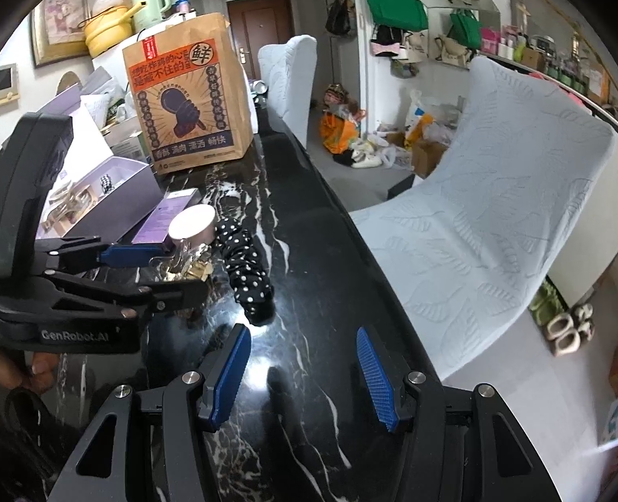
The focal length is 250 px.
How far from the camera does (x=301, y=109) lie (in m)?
0.586

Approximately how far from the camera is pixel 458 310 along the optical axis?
433 millimetres

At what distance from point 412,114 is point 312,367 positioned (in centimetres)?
206.5

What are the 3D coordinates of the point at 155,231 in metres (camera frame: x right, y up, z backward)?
(-0.159, 0.022, -0.220)

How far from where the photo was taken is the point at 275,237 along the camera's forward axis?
0.218 metres

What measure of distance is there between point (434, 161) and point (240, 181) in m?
1.530

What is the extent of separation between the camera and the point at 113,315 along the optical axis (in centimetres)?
7.7

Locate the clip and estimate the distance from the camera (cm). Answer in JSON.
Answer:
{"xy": [185, 267], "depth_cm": 16.4}

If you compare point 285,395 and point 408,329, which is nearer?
point 285,395

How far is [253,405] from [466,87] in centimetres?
222.4

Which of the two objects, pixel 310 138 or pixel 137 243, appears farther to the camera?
pixel 310 138

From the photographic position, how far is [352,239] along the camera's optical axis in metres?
0.210

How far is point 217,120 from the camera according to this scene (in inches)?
11.56

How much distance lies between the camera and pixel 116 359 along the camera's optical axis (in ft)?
0.462

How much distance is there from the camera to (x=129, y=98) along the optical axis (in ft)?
1.278

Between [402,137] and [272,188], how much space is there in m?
2.033

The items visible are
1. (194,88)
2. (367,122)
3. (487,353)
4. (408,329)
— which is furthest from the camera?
(367,122)

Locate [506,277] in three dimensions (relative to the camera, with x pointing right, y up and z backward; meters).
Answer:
(0.453, -0.053, -0.428)
